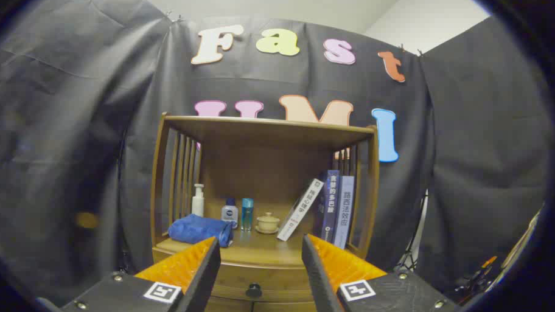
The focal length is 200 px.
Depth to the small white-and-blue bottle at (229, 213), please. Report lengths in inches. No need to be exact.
27in

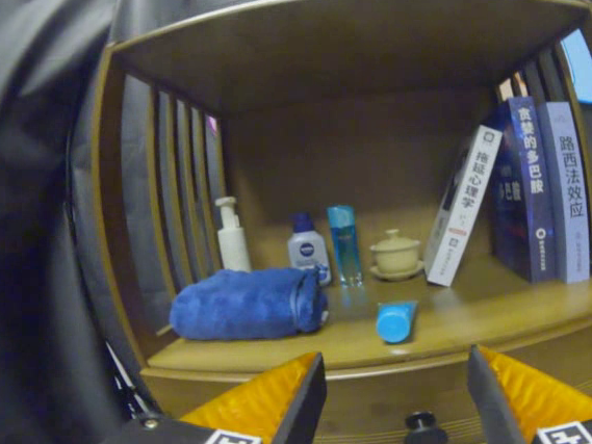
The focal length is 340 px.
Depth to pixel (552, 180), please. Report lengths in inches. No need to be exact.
12in

